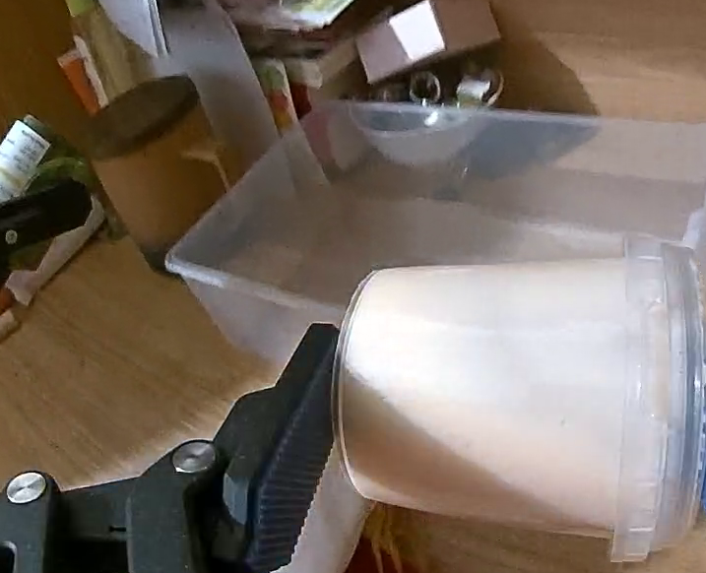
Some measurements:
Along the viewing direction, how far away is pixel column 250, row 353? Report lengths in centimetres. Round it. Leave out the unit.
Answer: 36
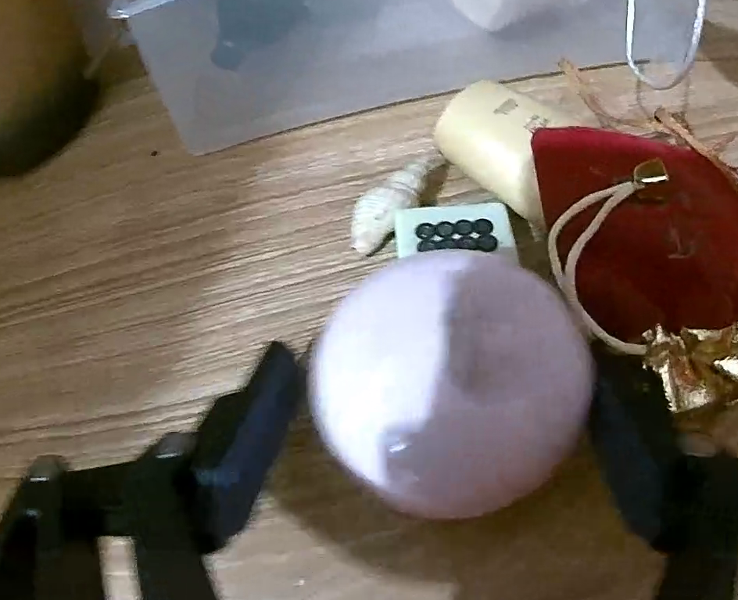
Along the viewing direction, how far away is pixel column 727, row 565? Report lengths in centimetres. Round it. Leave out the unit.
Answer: 5
